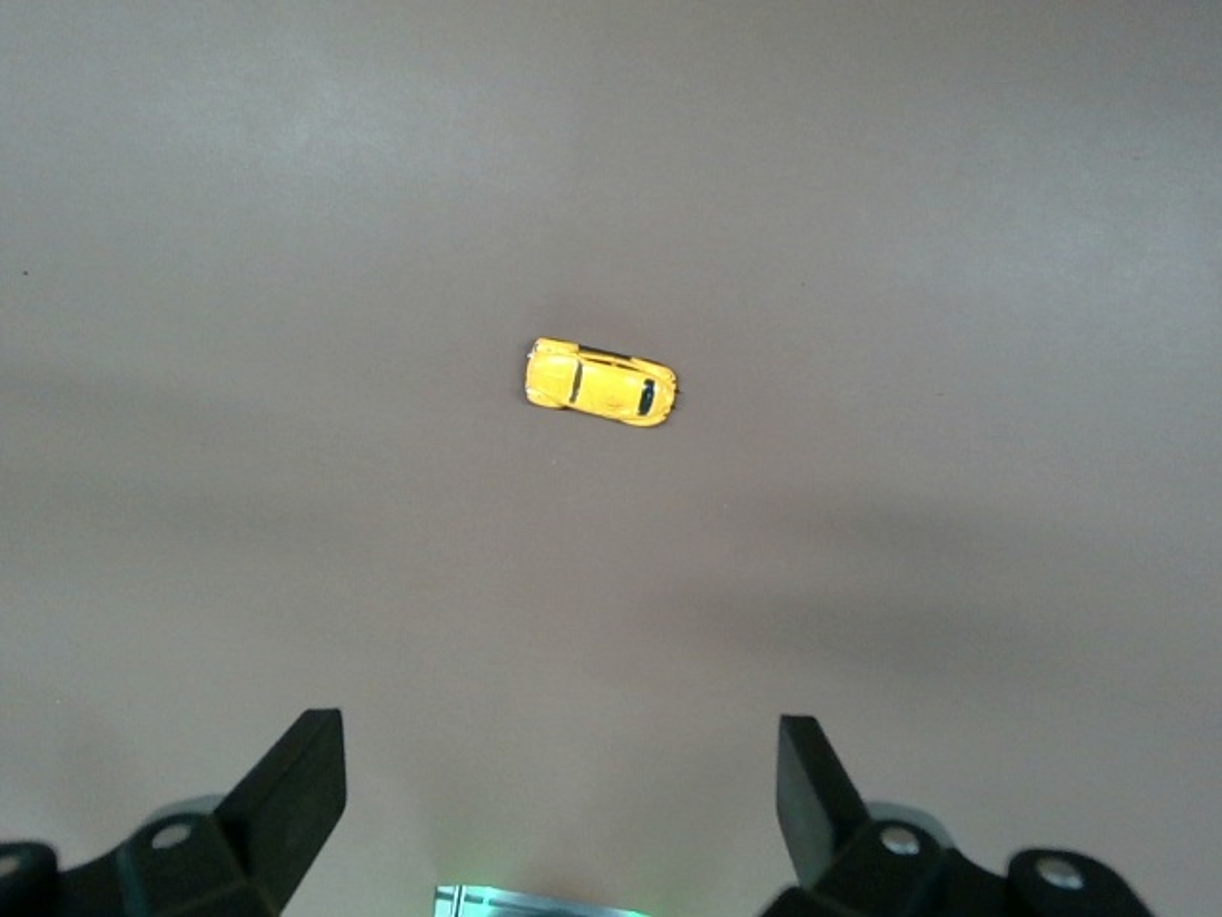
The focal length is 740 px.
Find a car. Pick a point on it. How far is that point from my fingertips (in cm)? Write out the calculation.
Where the fingertips would meet: pixel (567, 730), depth ≈ 16.4 cm
Car: pixel (600, 383), depth ≈ 50.6 cm
Ahead = object depth − fingertip depth = 50.6 − 16.4 = 34.2 cm
Right of the fingertips ≈ 0.0 cm
Down from the fingertips ≈ -11.3 cm
Distance = √(ahead² + right² + down²) = √(34.2² + 0.0² + (-11.3)²) = 36.0 cm
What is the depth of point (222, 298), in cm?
53.5
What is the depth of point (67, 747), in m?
0.62
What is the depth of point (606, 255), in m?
0.52
